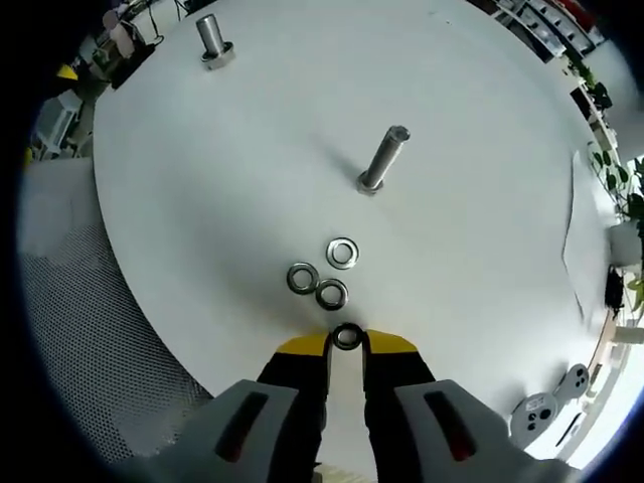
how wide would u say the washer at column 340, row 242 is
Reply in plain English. Around 1.9 cm, I'd say.
